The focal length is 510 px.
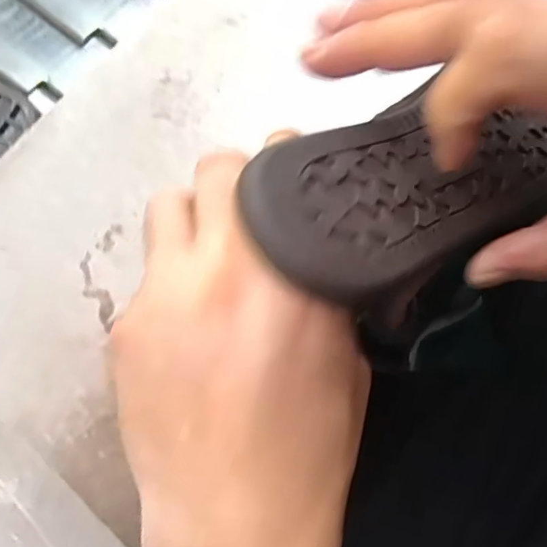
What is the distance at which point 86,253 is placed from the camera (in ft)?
1.091

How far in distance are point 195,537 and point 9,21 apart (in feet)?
1.551

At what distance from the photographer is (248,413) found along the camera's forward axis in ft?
0.495

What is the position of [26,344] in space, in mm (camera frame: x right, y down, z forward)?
(-138, 40, 321)

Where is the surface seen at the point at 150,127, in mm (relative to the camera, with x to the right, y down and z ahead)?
(-77, -97, 351)

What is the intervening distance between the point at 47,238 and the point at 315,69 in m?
0.224

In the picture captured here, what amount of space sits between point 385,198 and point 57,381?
0.742ft

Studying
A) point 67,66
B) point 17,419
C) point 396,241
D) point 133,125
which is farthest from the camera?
point 67,66

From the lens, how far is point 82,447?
0.300 meters

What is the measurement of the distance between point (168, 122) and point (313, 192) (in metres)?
0.215

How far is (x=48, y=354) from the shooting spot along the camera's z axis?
0.318 meters

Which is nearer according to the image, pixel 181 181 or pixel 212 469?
pixel 212 469

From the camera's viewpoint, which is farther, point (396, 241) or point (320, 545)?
point (396, 241)

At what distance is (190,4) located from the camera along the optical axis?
0.374m

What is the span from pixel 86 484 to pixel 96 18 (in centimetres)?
36.9

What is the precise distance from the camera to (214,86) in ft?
1.171

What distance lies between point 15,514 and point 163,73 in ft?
0.913

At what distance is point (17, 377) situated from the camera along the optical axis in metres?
0.316

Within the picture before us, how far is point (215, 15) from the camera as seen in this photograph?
369 millimetres

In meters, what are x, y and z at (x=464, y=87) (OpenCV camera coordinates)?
(0.057, -0.055, 0.142)

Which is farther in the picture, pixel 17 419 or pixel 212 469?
pixel 17 419

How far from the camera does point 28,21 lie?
46.7cm

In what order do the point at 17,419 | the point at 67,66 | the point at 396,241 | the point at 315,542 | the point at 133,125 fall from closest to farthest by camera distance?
the point at 315,542 < the point at 396,241 < the point at 17,419 < the point at 133,125 < the point at 67,66
